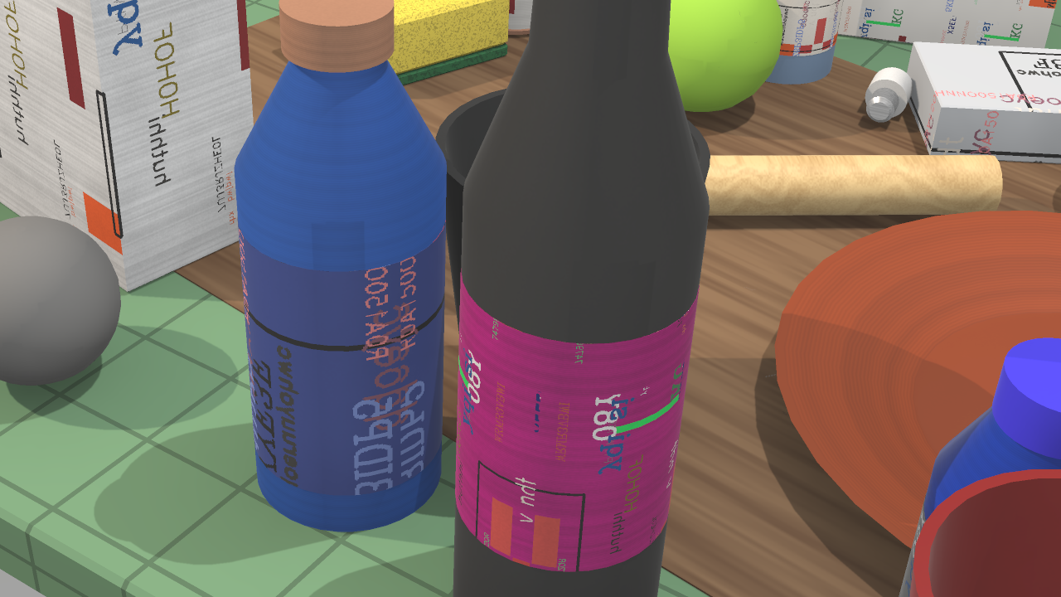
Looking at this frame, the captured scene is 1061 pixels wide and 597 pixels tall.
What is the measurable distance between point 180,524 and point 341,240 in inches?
4.67

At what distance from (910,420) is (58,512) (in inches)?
11.01

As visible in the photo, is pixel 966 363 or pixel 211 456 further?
pixel 966 363

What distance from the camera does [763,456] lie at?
1.646ft

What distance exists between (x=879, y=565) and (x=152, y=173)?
287 millimetres

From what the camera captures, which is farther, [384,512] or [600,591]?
[384,512]

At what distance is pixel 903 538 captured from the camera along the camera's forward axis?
446 mm

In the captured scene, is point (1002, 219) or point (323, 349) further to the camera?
point (1002, 219)

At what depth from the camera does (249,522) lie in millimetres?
466

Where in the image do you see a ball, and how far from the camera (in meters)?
(53, 300), 0.483 meters

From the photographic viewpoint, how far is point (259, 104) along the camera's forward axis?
27.04 inches

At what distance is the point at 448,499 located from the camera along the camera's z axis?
18.83 inches

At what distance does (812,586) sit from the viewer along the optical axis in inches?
17.85

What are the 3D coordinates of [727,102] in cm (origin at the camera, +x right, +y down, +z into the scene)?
(8.9, -8.8, 67.9)

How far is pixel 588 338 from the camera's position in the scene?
35.5cm

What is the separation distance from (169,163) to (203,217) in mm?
31

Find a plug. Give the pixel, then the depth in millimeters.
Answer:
(888,94), 690 millimeters

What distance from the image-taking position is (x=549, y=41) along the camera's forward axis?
13.10 inches

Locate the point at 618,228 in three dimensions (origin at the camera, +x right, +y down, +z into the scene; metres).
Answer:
(0.020, -0.016, 0.342)
